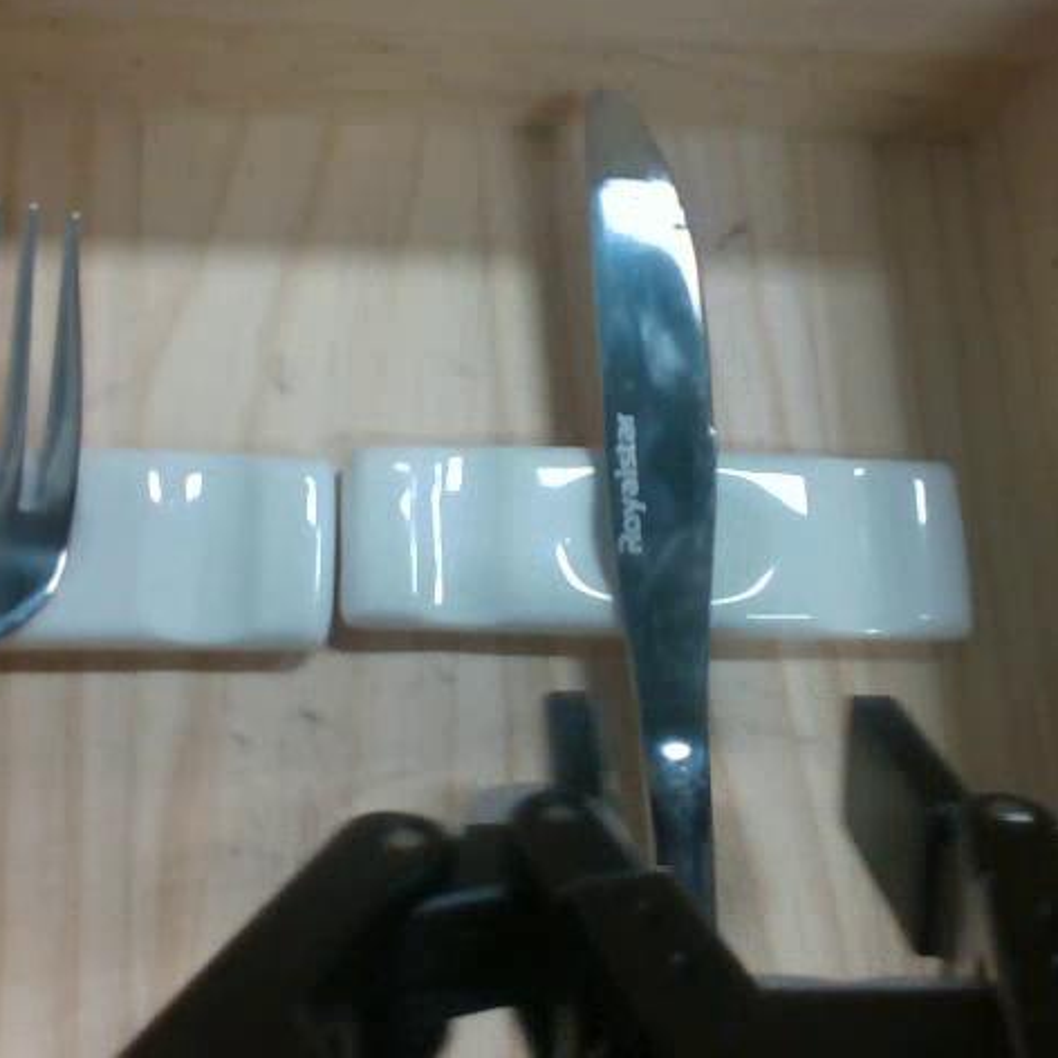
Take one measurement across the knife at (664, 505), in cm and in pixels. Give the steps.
Actual size ≈ 2.1 cm
Opposite edges: (605, 508), (717, 503)
Apparent size = √((717 - 605)² + (508 - 503)²) = 112 px
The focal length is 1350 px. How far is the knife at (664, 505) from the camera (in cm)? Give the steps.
Distance = focal length × actual size / apparent size = 1350 × 2.1 / 112 = 25.3 cm
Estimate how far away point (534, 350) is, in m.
0.260
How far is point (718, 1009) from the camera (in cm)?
9.6
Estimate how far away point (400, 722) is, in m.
0.238
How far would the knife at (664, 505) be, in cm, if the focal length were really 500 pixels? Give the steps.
Distance = focal length × actual size / apparent size = 500 × 2.1 / 112 = 9.4 cm
